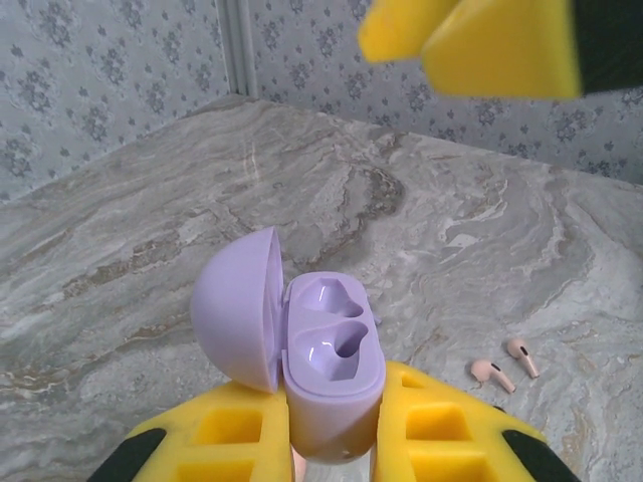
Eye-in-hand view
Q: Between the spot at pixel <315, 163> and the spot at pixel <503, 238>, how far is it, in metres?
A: Roughly 0.259 m.
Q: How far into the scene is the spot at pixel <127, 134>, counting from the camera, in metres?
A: The camera is 0.604 m from the spot at pixel <127, 134>.
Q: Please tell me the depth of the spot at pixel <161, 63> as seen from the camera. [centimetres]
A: Around 62.4 cm.
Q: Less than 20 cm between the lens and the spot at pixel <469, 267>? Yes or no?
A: no
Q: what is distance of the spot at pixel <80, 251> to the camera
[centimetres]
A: About 40.5 cm.
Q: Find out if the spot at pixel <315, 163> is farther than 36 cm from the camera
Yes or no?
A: yes
